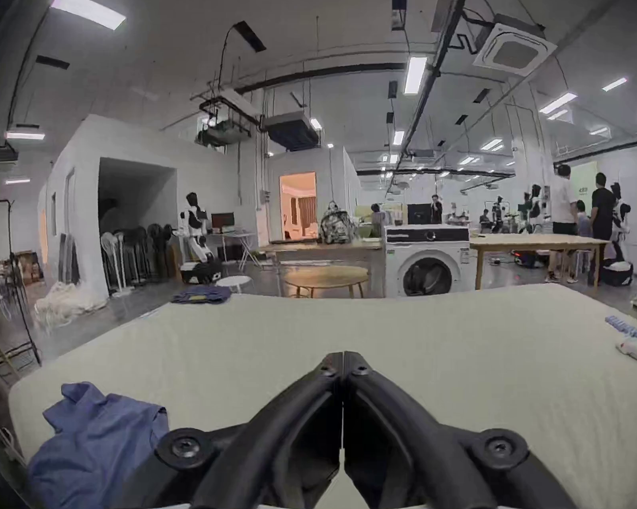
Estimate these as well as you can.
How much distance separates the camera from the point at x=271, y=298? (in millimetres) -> 1048
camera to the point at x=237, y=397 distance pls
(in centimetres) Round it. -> 40
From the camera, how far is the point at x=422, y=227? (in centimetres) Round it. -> 137
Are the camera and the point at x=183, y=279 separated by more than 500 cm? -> no
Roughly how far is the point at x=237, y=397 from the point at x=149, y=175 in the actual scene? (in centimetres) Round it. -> 576
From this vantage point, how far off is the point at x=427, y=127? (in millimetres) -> 7566
